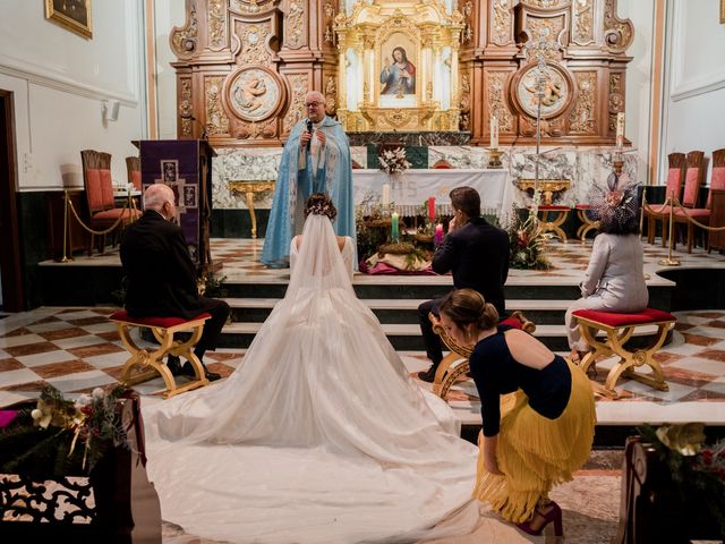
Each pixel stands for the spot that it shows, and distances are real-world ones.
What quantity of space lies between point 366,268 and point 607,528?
207 inches

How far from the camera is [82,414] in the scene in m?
2.55

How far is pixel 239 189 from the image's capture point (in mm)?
11828

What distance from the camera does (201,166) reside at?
774 cm

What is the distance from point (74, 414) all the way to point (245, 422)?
1784 millimetres

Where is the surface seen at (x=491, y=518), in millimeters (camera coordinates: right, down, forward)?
(601, 1151, 3412)

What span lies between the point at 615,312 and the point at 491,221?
166 inches

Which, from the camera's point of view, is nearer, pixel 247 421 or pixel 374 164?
pixel 247 421

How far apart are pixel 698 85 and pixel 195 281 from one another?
9528 mm

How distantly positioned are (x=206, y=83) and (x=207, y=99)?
268 mm

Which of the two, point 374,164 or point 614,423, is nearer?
point 614,423

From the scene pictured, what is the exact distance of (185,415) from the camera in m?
4.30

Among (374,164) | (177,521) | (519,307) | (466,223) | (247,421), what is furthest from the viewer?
(374,164)

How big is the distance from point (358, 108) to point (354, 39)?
1140 millimetres

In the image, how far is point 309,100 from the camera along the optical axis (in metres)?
7.29

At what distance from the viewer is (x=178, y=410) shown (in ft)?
14.3

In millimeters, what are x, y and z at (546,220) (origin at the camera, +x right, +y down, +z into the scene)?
(3081, -863, 12227)

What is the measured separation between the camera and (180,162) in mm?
7668

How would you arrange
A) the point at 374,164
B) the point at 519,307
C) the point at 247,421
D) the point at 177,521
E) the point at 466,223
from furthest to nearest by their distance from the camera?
1. the point at 374,164
2. the point at 519,307
3. the point at 466,223
4. the point at 247,421
5. the point at 177,521

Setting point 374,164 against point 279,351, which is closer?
point 279,351

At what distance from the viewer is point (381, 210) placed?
931 centimetres

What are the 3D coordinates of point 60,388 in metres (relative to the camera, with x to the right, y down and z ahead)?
(-2.27, 0.87, 5.50)

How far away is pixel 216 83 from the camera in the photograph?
12.4 m
